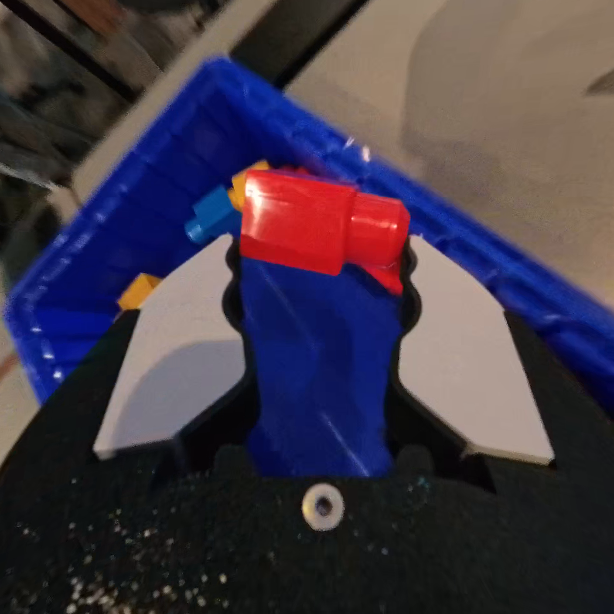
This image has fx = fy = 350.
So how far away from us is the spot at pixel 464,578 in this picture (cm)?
Estimated at 4.7 centimetres.

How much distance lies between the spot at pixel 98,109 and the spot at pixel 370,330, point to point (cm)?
About 218.0 centimetres, straight-line.

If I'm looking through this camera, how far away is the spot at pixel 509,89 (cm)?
I'd estimate 26.1 centimetres.

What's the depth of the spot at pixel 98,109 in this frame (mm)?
1786 millimetres or so.

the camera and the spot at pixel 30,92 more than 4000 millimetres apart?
No

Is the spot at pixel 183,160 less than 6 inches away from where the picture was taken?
No

